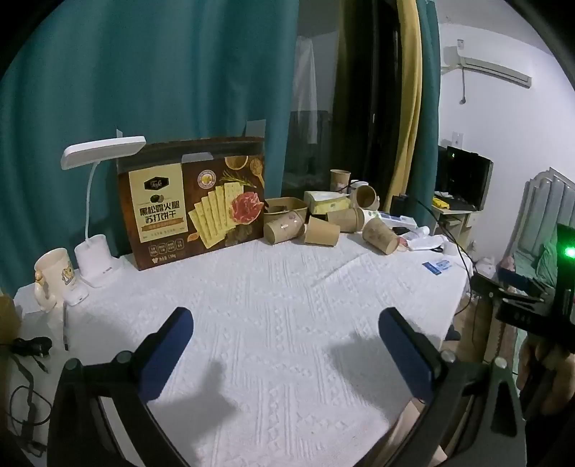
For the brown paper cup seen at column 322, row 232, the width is 5.8cm.
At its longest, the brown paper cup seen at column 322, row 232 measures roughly 8.1cm.
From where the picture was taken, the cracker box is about 42.3cm away.
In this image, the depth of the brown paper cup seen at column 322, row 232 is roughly 53.2cm.
